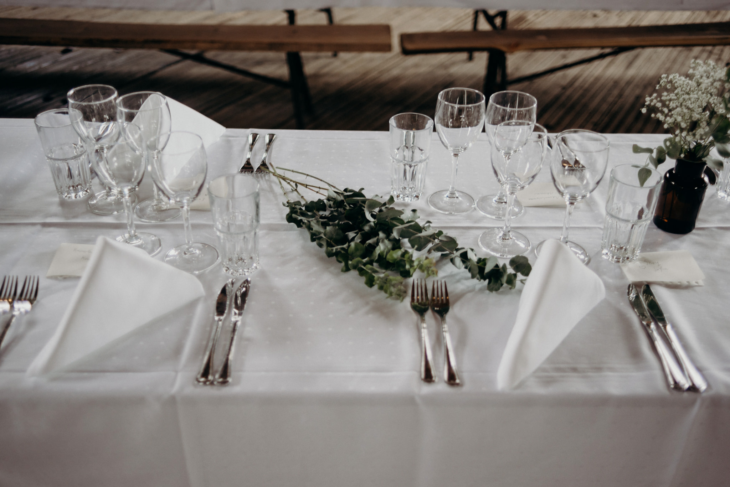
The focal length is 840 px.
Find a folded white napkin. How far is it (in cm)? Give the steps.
Position in the image: (114, 302)
Edge pixels: (27, 372), (167, 264)
Size in pixels = sqrt((167 - 27)^2 + (372 - 264)^2) = 177 px
Real size: about 21.4 cm
Depth = focal length * real size / size in pixels = 840 * 21.4 / 177 = 101.6 cm
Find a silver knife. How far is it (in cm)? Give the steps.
Position in the image: (236, 322)
Edge pixels: (221, 385), (246, 279)
Size in pixels = sqrt((246 - 221)^2 + (385 - 279)^2) = 109 px
Real size: about 13.5 cm
Depth = focal length * real size / size in pixels = 840 * 13.5 / 109 = 104.0 cm
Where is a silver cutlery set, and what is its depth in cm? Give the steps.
Position in the image: (660, 340)
Edge pixels: (633, 284), (693, 391)
Size in pixels = sqrt((693 - 633)^2 + (391 - 284)^2) = 123 px
Real size: about 14.7 cm
Depth = focal length * real size / size in pixels = 840 * 14.7 / 123 = 100.4 cm
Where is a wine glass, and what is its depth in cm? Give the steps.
Position in the image: (181, 190)
Edge pixels: (173, 133), (196, 273)
Size in pixels = sqrt((196 - 173)^2 + (273 - 133)^2) = 142 px
Real size: about 18.6 cm
Depth = focal length * real size / size in pixels = 840 * 18.6 / 142 = 110.0 cm
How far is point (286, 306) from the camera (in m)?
1.077
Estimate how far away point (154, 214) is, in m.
1.274
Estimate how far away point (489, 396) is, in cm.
95.2
